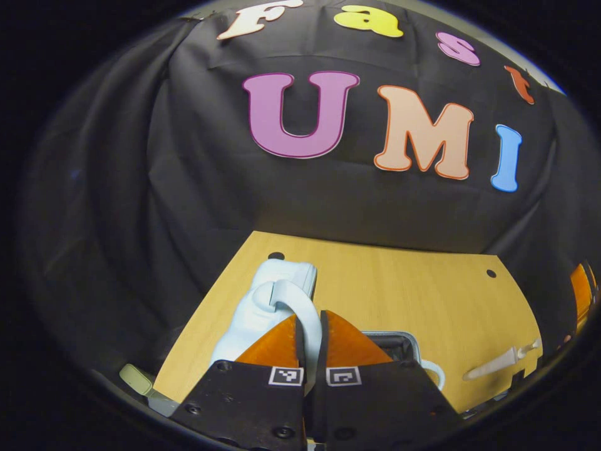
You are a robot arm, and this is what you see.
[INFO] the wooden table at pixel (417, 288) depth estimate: 47.5cm.
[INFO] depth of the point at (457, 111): 31.1cm.
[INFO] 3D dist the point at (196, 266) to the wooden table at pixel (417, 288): 86.1cm.
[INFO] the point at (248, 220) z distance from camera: 70.4cm.
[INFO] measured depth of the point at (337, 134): 46.5cm.
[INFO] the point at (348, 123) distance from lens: 43.7cm.
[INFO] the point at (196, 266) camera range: 79.5cm.
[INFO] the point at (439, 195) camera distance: 49.2cm.
